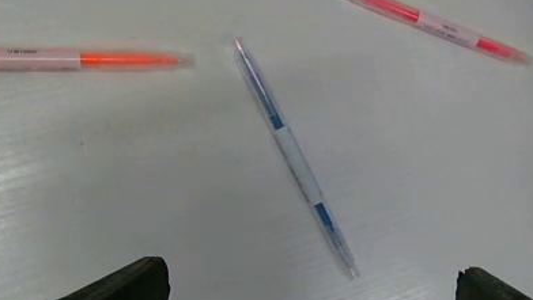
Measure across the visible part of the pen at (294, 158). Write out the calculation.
Actual size ≈ 15.3 cm
Edges: (235, 40), (353, 277)
Apparent size = √((353 - 235)² + (277 - 40)²) = 265 px
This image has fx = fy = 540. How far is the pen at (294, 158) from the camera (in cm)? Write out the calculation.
Depth = focal length × actual size / apparent size = 540 × 15.3 / 265 = 31.2 cm
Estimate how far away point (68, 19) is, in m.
0.252
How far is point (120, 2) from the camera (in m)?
0.261
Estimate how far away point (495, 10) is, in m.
0.362
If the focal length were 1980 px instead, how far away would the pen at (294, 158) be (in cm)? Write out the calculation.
Depth = focal length × actual size / apparent size = 1980 × 15.3 / 265 = 114.3 cm
